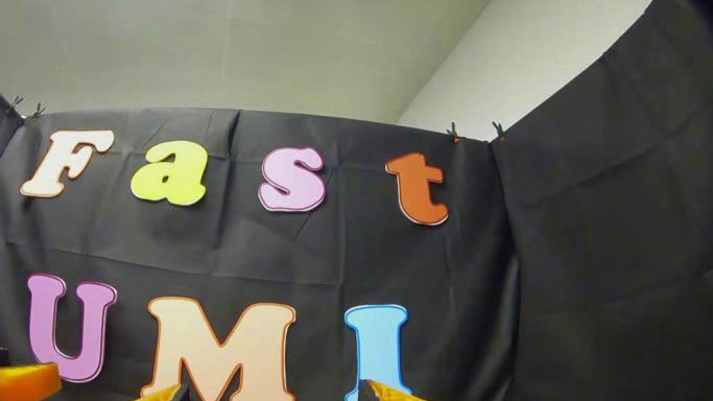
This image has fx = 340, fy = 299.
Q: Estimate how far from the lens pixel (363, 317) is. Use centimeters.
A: 78.2 centimeters
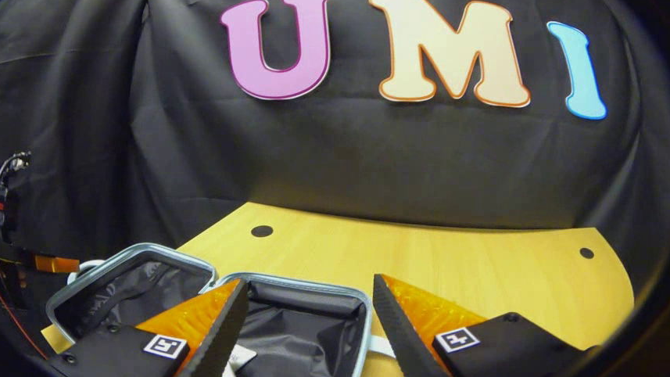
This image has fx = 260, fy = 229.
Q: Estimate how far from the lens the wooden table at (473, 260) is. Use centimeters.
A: 46.0 centimeters
